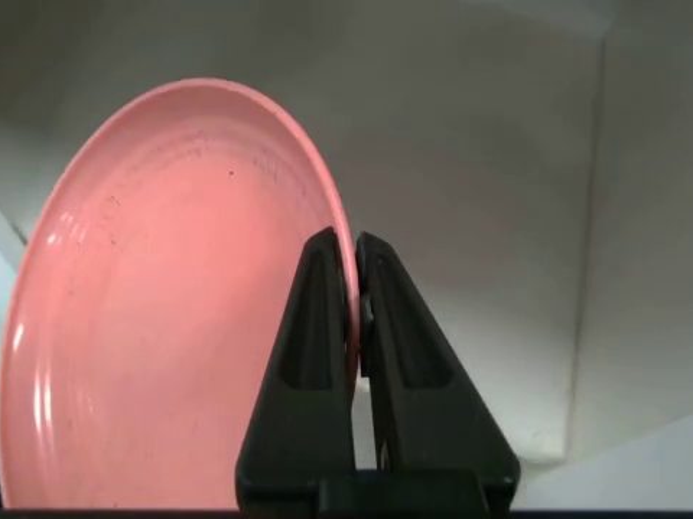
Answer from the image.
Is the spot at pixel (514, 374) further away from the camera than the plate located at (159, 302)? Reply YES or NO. YES
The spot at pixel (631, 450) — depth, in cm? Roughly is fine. 23 cm
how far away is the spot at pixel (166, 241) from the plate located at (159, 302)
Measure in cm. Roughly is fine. 2 cm
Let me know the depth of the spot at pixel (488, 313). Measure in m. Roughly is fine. 0.31 m
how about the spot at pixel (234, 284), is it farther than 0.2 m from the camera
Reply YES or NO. NO
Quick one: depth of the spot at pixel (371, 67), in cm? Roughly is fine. 44 cm
